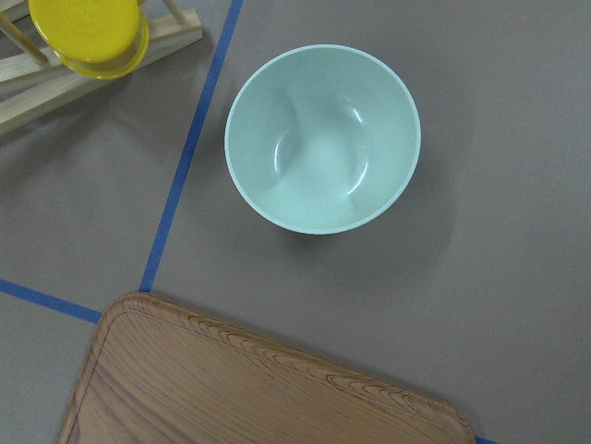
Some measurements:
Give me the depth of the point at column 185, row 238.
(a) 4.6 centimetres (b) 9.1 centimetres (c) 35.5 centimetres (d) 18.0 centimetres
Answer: c
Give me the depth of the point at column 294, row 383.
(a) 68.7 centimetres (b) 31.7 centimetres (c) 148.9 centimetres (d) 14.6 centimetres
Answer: b
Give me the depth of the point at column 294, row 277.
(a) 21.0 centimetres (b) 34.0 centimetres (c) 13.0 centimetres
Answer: b
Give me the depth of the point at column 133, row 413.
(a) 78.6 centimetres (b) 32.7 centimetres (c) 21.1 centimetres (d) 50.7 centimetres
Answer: b
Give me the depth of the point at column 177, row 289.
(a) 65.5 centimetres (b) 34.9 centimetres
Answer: b
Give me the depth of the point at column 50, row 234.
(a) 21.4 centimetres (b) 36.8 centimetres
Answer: b
